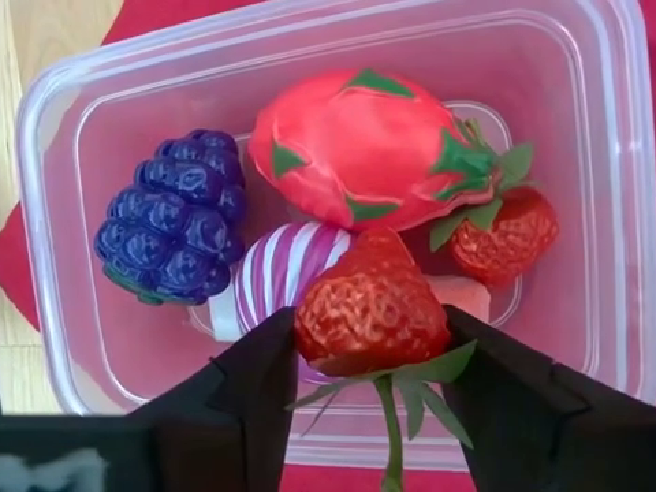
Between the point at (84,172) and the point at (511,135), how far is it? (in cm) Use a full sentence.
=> The distance of the point at (511,135) from the point at (84,172) is about 14.6 cm.
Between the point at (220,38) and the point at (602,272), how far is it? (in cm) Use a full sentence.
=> The distance of the point at (602,272) from the point at (220,38) is about 11.4 cm.
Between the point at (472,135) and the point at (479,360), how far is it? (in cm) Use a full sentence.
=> The distance of the point at (479,360) from the point at (472,135) is about 6.3 cm.
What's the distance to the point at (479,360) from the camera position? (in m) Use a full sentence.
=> In camera coordinates, the point at (479,360) has a depth of 0.080 m.
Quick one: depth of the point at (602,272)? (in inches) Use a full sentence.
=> From the lens, the point at (602,272) is about 4.1 in away.
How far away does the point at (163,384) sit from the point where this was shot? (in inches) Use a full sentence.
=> The point at (163,384) lies at roughly 6.3 in from the camera.
